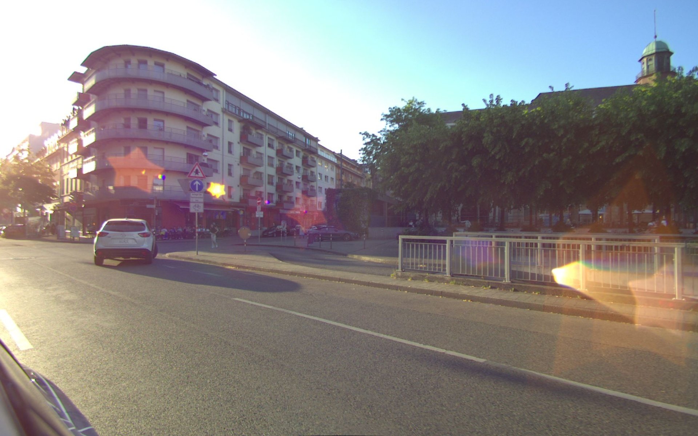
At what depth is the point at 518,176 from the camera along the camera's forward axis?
17.4 m

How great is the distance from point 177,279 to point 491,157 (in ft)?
49.5

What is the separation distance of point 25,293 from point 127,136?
104 ft

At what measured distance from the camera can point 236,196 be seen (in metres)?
47.7

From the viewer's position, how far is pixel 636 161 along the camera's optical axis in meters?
15.2

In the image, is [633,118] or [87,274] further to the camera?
[633,118]

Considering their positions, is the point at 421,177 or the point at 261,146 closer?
the point at 421,177

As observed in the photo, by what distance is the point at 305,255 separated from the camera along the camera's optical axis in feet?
62.0

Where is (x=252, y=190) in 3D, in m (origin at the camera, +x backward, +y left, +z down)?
(-51.63, 12.90, -3.62)

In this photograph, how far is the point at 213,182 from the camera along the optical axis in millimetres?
43175

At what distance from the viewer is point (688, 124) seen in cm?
1423

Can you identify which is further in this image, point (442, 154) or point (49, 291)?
point (442, 154)

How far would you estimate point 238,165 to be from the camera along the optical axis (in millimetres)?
48341

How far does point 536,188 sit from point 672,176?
16.4ft

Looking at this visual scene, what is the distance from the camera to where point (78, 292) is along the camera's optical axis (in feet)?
25.7

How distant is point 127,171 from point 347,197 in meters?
21.8

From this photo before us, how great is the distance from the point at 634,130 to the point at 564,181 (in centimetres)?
314

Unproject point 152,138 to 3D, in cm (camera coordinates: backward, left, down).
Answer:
(-3508, 1847, -735)

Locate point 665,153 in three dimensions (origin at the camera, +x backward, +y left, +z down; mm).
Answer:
(-14035, -12474, -2375)

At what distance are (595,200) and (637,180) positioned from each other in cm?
180

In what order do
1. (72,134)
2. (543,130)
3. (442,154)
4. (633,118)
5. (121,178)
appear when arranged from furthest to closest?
(72,134) → (121,178) → (442,154) → (543,130) → (633,118)

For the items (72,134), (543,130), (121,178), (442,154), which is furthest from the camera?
(72,134)

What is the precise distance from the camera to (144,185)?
114 ft
